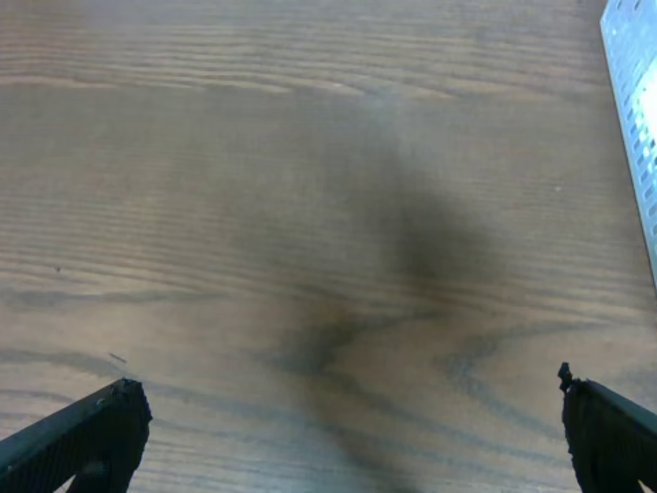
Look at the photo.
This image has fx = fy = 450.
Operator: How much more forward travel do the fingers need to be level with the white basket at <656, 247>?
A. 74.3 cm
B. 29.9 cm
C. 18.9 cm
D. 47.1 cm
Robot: C
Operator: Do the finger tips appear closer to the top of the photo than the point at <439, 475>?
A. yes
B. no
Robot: A
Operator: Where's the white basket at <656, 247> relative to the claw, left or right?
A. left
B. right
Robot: B
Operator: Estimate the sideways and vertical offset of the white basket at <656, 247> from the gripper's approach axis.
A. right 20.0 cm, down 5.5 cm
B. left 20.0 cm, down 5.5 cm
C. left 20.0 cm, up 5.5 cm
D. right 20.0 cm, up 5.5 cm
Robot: A
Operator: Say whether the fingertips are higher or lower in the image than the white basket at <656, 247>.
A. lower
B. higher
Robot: A
